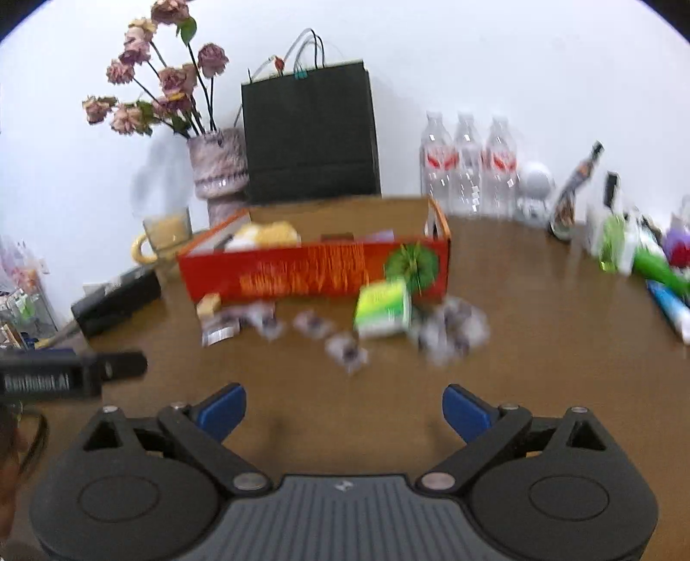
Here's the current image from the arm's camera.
Looking through the camera, the yellow mug at column 163, row 237 is about 439 mm away.
From where the picture was taken, the black case at column 116, row 300 is about 362 mm away.
The black paper bag at column 311, row 137 sits 522 mm from the camera.
Checking the point at column 477, row 278 against the point at column 136, row 115, the farther from the camera turns out to be the point at column 136, row 115.
The z-distance from the camera to the point at column 268, row 370 is 263 mm.
Of the point at column 219, row 166 and the point at column 449, row 284, the lower depth value goes to the point at column 449, row 284.
